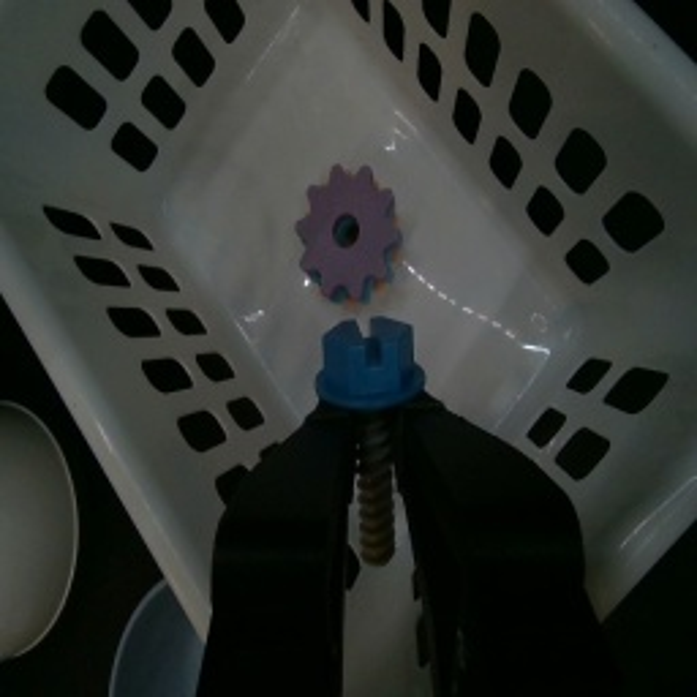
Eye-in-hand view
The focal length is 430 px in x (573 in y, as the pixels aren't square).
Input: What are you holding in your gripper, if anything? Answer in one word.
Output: Screw
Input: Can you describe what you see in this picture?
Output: My black gripper is holding a blue-headed screw over a white plastic basket with a purple gear in it, with parts of other round containers visible at the lower left.
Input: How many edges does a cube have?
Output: A cube has 12 edges.
Input: The purple gear seen at (347, 230) is how far from the camera?
Output: 232 millimetres
Input: Distance, the purple gear seen at (347, 230) to the spot at (80, 499)?
Output: 214 millimetres
Input: Please tell me the depth of the spot at (630, 227) as seen from the camera.
Output: 217 millimetres
